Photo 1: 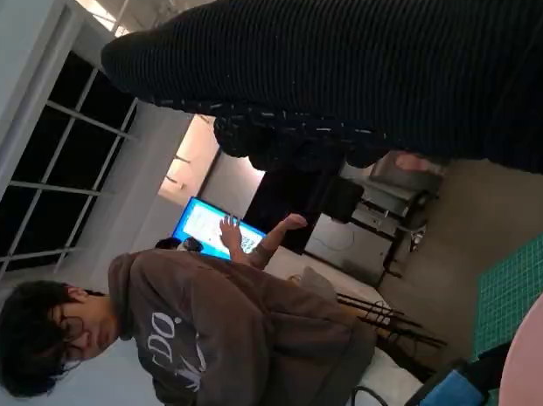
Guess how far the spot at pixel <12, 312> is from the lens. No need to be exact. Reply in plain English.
The spot at pixel <12, 312> appears at a camera distance of 26 in.
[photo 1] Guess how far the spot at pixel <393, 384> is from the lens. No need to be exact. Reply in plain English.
In camera coordinates, the spot at pixel <393, 384> has a depth of 27 in.
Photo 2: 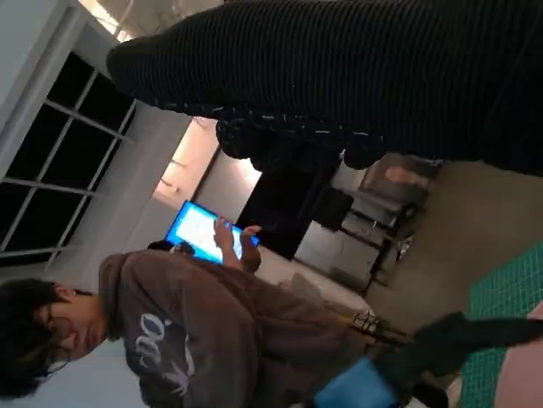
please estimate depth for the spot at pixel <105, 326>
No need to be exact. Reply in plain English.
From the viewpoint of this photo, the spot at pixel <105, 326> is 29 in away.
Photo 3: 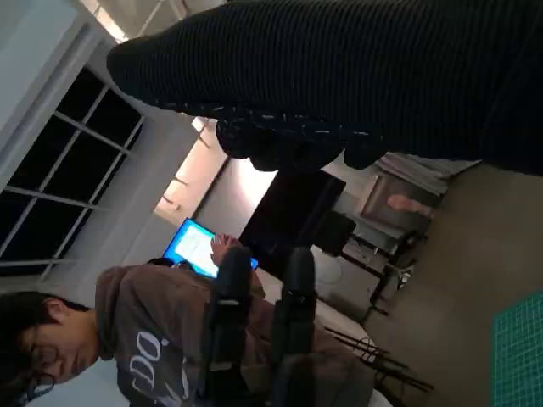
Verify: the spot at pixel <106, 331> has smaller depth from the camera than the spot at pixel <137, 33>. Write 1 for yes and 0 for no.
1
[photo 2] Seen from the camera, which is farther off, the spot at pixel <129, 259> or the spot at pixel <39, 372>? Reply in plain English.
Between the spot at pixel <129, 259> and the spot at pixel <39, 372>, the more distant from the lens is the spot at pixel <129, 259>.
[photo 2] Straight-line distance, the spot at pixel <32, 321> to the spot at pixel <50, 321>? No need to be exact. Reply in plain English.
A straight line from the spot at pixel <32, 321> to the spot at pixel <50, 321> would be 1 in long.
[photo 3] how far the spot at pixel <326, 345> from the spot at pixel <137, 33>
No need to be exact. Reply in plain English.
distance from the spot at pixel <326, 345> to the spot at pixel <137, 33> is roughly 108 in
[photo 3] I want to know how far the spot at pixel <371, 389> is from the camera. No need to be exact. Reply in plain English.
The photo places the spot at pixel <371, 389> at a depth of 26 in.
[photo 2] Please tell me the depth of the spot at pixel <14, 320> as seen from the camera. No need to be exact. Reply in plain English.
The spot at pixel <14, 320> lies at roughly 24 in from the camera.
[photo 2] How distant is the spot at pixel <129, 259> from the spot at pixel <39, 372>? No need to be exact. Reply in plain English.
The distance from the spot at pixel <39, 372> to the spot at pixel <129, 259> is 10 in.
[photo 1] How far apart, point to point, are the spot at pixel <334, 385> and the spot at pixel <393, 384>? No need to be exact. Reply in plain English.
The distance from the spot at pixel <334, 385> to the spot at pixel <393, 384> is 5 in.
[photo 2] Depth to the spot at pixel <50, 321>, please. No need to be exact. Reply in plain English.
The spot at pixel <50, 321> is at a depth of 25 in.
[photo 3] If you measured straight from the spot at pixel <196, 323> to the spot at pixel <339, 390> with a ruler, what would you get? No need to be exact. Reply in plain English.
The segment joining the spot at pixel <196, 323> and the spot at pixel <339, 390> has a length of 12 in.
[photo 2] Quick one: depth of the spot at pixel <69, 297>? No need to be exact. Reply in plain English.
The spot at pixel <69, 297> sits 28 in from the camera.
